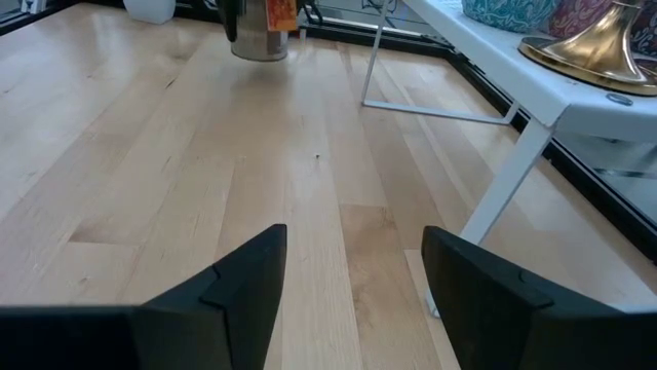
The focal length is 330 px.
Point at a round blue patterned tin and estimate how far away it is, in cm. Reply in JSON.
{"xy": [518, 19], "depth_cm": 21.3}
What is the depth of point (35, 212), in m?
0.228
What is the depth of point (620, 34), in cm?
15.2
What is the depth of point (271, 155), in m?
0.327
